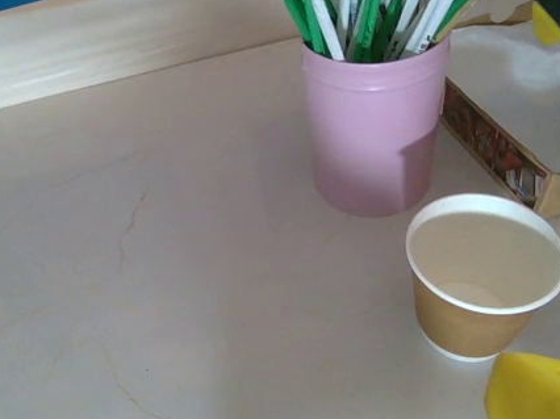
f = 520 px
the cup measured width: 4.0 in.
depth at the cup: 14.7 in.
